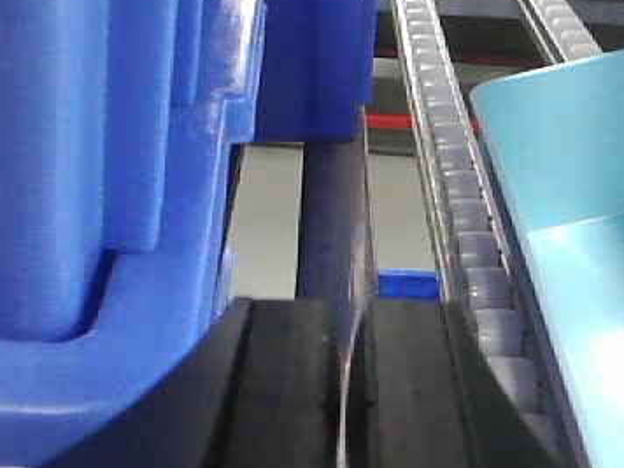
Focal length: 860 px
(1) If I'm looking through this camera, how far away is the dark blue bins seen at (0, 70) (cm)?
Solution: 15.9
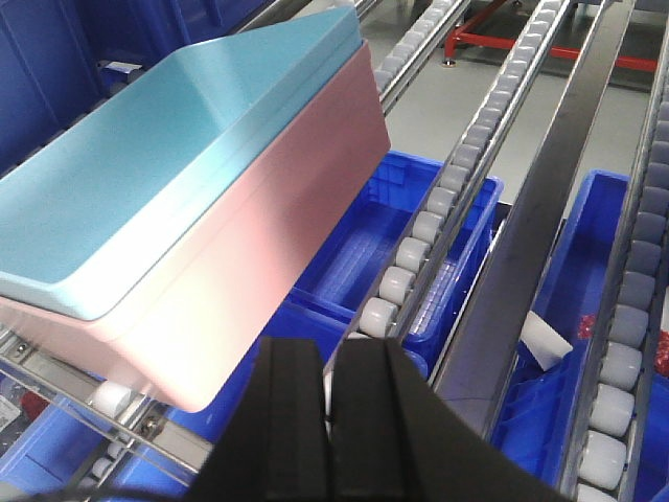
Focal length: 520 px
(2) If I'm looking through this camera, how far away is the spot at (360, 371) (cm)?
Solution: 9.7
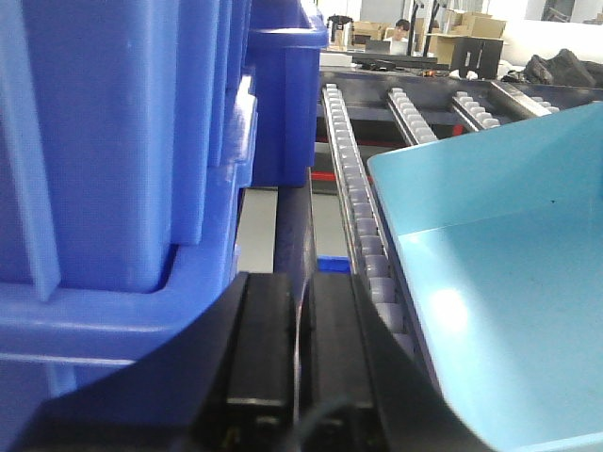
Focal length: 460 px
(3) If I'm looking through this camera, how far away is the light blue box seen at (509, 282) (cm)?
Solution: 41.2
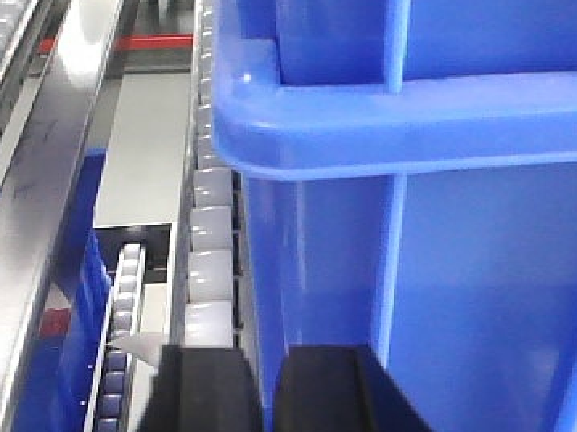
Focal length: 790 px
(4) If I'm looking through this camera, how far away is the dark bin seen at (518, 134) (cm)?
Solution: 18.3
